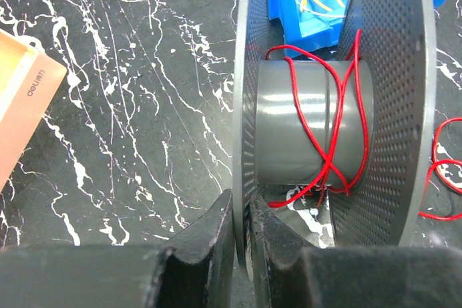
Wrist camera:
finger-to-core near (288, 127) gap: 0.05 m
